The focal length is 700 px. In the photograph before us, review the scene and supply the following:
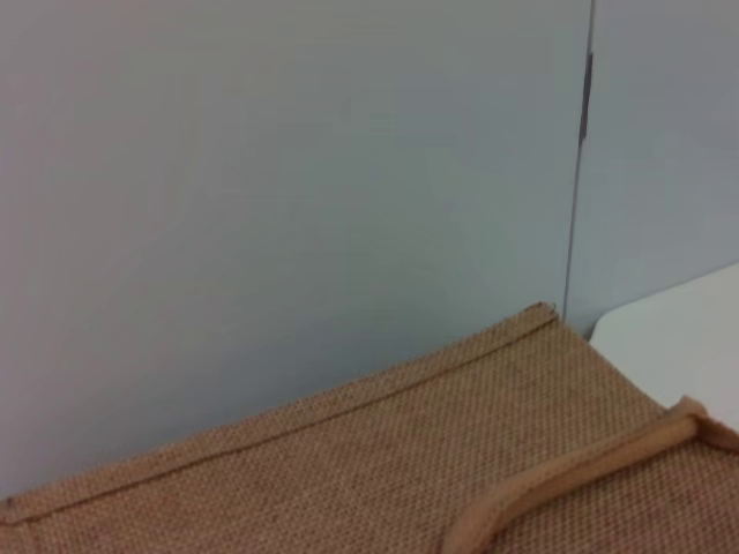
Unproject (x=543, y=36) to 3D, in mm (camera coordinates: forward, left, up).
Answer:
(350, -90, 121)

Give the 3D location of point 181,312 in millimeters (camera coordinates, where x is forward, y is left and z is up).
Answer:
(308, 79, -14)

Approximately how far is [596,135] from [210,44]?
22.4 cm

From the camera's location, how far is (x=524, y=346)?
1.072 feet

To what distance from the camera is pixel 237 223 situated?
0.305 meters

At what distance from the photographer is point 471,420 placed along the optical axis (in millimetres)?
284

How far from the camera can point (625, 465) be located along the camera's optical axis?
0.258 meters

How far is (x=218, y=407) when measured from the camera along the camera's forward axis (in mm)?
335

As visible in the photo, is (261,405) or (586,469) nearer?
(586,469)

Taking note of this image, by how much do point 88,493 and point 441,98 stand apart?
224 mm

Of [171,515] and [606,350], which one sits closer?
[171,515]

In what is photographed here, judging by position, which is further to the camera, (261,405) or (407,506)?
(261,405)

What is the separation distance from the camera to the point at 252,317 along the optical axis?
0.326 m

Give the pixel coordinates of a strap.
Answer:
(554,491)

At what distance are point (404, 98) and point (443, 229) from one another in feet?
0.241

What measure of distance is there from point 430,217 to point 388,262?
0.031 m

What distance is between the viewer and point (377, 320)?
1.194ft

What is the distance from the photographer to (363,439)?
0.274 m
